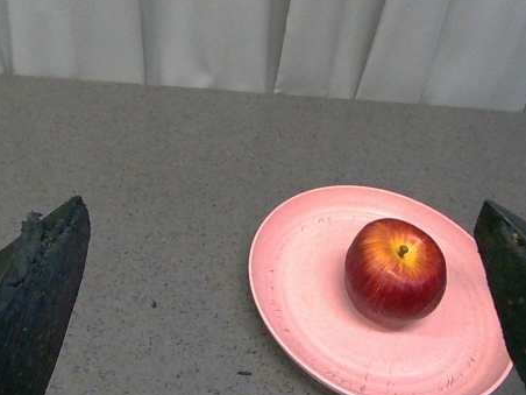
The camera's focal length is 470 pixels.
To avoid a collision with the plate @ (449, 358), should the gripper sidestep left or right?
Left.
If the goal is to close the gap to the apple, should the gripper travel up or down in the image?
Down.
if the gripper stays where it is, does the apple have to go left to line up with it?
Yes.
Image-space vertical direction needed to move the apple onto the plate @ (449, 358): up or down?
Down.
